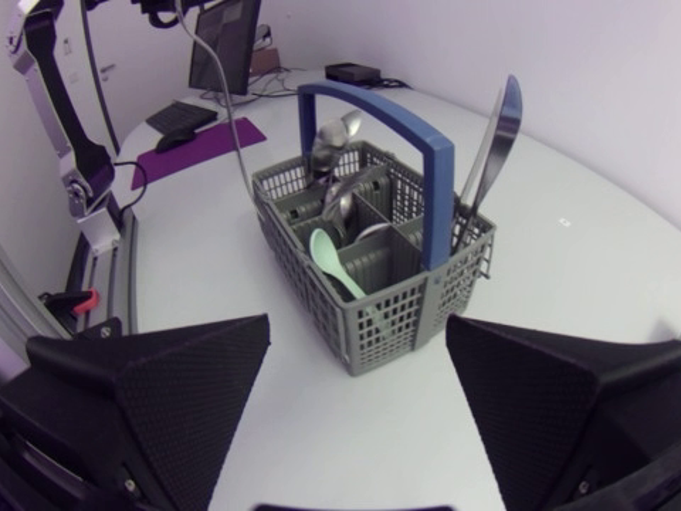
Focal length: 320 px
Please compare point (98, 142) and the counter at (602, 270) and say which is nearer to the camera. It's the counter at (602, 270).
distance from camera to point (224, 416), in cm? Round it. Maybe 8 centimetres.
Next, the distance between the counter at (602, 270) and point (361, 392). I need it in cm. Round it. 36 centimetres or so.
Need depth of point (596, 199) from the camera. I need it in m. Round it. Roughly 0.46 metres from the viewpoint.
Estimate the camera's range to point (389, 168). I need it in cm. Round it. Close to 35 centimetres.
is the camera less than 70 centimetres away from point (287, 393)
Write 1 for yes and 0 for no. 1
